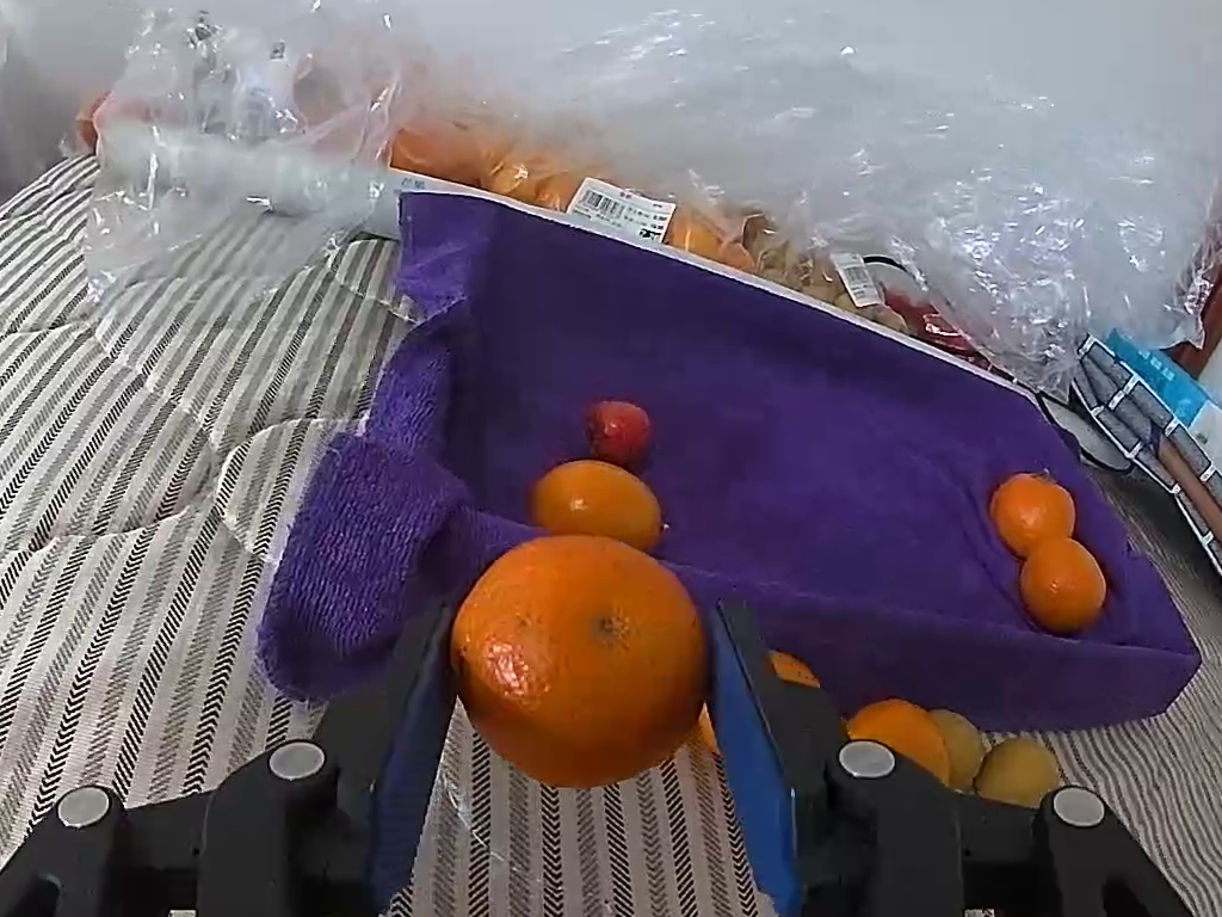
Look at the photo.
Operator: Does a 80 mm opening suffice to grasp the large orange mandarin at (580, 669) across its width?
Robot: yes
Operator: The small red fruit at (613, 426) or the large orange mandarin at (580, 669): which one is nearer the camera?
Robot: The large orange mandarin, I think.
Operator: What depth does the camera see the purple towel at (826, 469) at? (Unit: mm) A rough figure will do.
Robot: About 295 mm.
